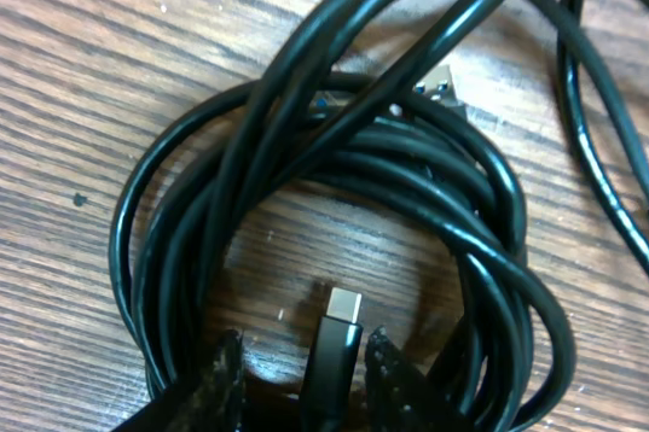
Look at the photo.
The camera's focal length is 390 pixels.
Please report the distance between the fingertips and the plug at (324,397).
That's about 13 millimetres.
